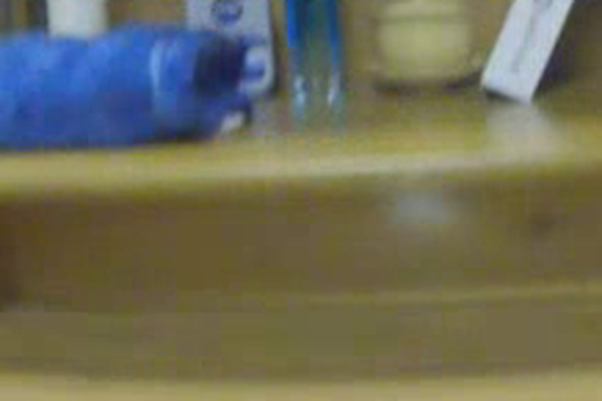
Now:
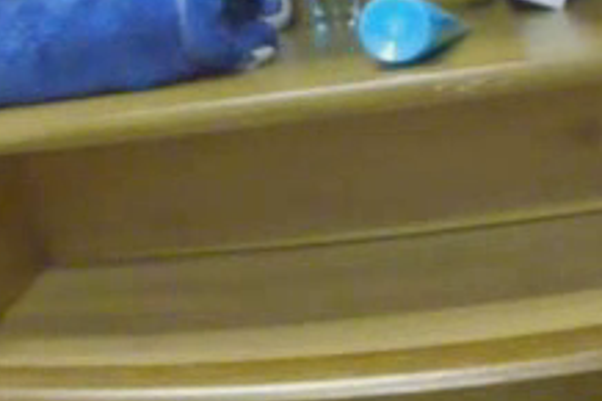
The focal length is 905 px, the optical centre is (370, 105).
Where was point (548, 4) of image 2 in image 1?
[516, 95]
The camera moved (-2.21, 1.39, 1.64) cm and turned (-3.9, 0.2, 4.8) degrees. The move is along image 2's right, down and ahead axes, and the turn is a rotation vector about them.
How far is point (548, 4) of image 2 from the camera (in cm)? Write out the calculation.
In image 1: (516, 95)
Lens distortion: too large to triangulate
Depth by eye ≈ 53.9 cm
